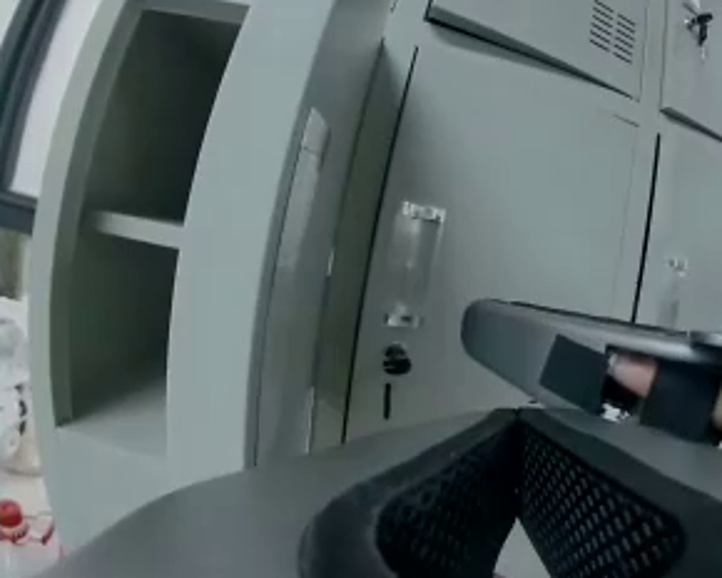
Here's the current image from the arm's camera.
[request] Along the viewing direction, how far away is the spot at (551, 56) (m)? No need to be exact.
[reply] approximately 0.29 m
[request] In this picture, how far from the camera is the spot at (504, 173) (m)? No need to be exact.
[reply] approximately 0.32 m
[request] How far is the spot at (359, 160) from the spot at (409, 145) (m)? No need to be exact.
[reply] approximately 0.05 m
